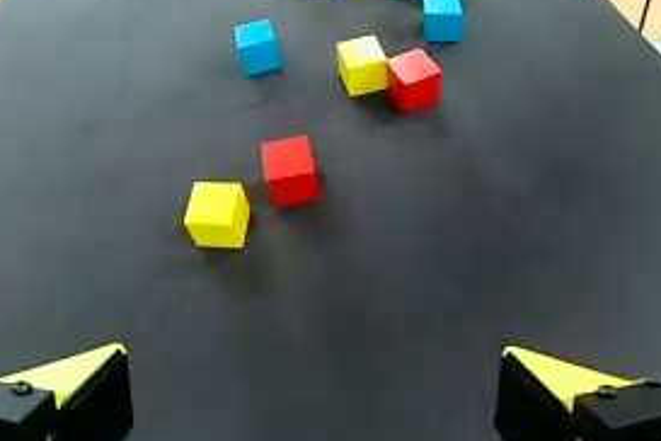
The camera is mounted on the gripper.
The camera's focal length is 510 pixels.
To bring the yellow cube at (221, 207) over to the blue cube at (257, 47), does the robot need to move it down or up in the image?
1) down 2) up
2
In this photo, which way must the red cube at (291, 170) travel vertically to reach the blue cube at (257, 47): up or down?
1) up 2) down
1
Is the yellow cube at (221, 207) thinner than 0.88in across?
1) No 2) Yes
1
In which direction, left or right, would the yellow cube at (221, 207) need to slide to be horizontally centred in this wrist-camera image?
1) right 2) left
1
